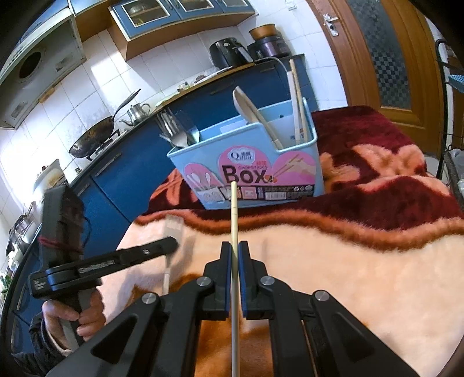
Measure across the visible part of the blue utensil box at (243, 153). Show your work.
Actual span ≈ 12.6 cm
Edge pixels: (234, 117), (257, 206)
Span in pixels = √((257 - 234)² + (206 - 117)²) = 92 px
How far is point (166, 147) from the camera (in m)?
0.74
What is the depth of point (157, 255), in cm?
17.6
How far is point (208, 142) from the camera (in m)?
0.19
